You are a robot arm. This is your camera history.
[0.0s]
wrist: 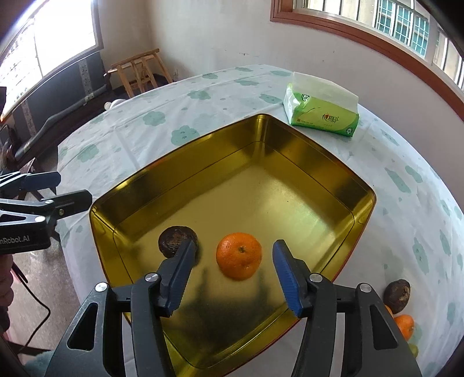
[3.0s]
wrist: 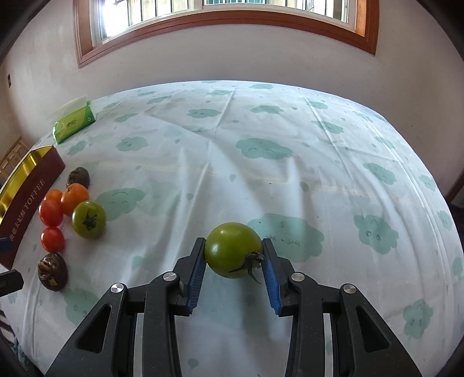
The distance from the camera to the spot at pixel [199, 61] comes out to 23 inches.
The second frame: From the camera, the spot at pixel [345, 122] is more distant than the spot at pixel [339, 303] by 9 inches.
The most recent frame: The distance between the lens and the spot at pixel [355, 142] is 10 inches.
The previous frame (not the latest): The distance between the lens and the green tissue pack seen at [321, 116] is 10 inches.
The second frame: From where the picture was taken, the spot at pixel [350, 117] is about 13 inches away.
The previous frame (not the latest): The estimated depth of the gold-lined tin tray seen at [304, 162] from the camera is 8 inches.
